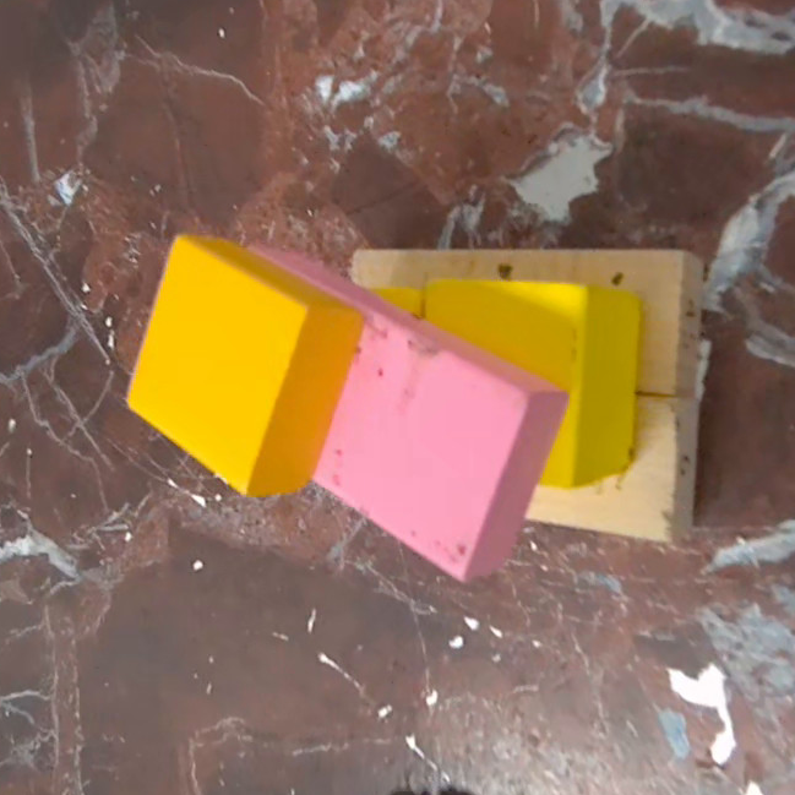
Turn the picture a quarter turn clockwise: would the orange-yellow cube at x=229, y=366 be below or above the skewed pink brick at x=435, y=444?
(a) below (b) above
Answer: (b)
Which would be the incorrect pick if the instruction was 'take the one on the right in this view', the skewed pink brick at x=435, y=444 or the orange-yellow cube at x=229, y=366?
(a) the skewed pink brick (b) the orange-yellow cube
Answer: (b)
